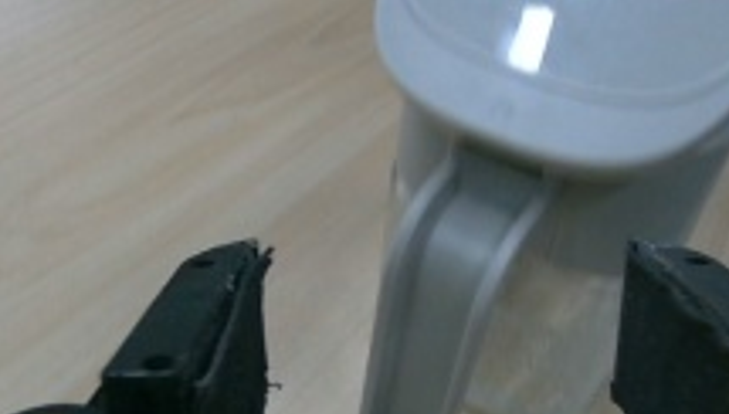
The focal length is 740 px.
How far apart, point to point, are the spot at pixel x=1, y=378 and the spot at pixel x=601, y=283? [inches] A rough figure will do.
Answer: about 7 inches
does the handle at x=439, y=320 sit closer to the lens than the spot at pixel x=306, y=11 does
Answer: yes
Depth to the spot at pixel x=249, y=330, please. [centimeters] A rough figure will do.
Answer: about 9 centimeters
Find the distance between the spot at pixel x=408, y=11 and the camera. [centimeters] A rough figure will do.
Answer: about 15 centimeters
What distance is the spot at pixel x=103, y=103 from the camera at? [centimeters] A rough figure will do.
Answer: about 31 centimeters
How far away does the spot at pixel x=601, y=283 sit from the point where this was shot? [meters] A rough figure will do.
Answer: about 0.16 meters
